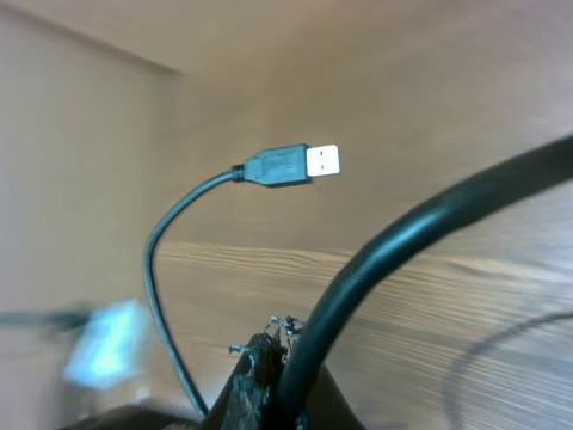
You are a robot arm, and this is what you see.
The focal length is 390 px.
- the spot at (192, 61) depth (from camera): 0.811 meters
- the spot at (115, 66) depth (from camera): 0.820 meters
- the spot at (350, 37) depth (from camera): 0.500 meters
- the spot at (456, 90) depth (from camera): 0.379 meters
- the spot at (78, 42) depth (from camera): 0.761 meters
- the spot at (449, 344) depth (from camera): 0.356 meters
